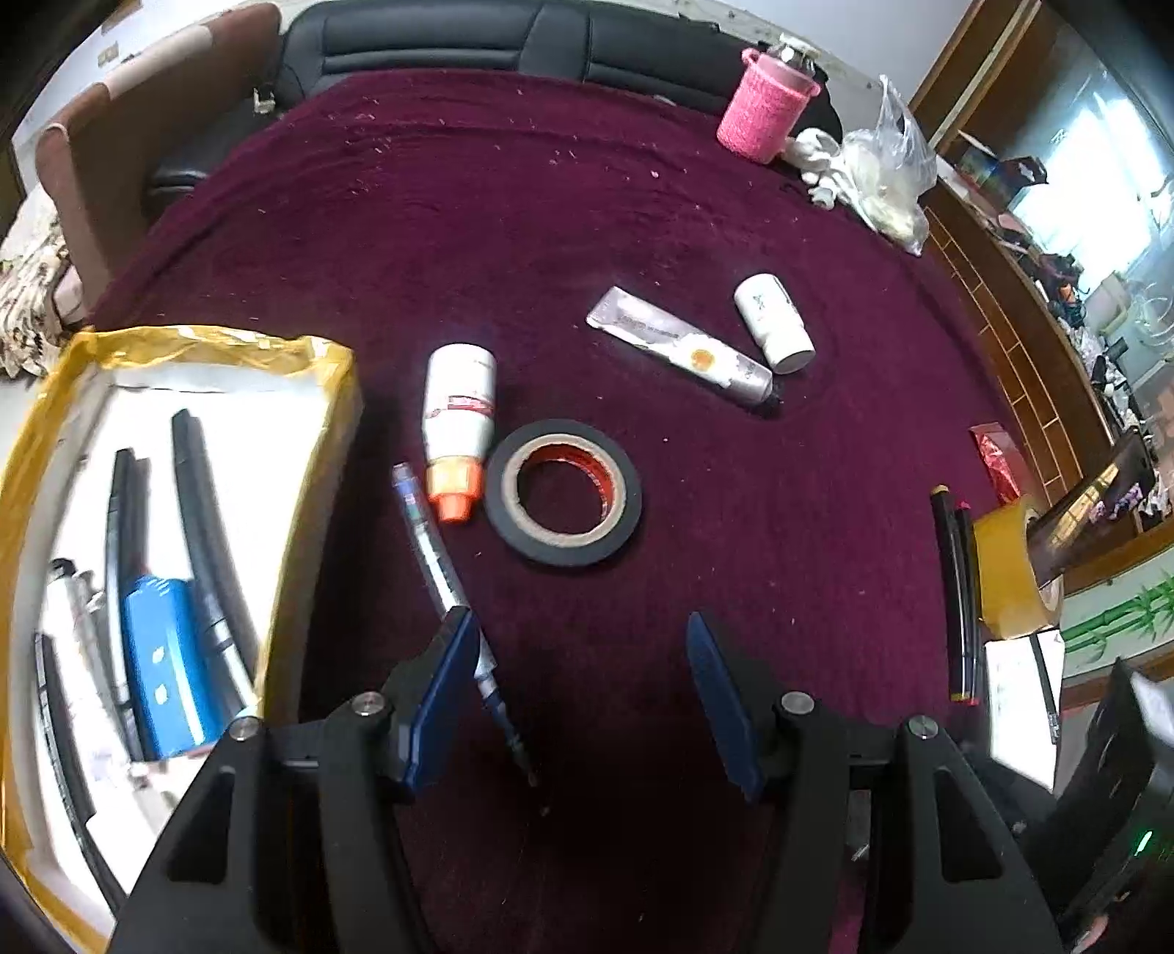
Q: A speaker who always confuses left and right asks for 'the left one' of the orange-capped white bottle at pixel (459, 423) and the silver tube in this picture. Which do they actually want, the silver tube or the orange-capped white bottle at pixel (459, 423)?
A: the silver tube
Q: If you push the white jar toward the centre of the photo, on which side of it are you, right or left?
A: right
Q: Would someone who claims the white jar lies right of the image centre be mistaken?
A: no
Q: A person facing the same way as the camera: which side of the orange-capped white bottle at pixel (459, 423) is the silver tube on for them, left or right?
A: right
Q: If the image is covered over from the bottom upward, is the black tape roll hidden before the white jar?
A: yes
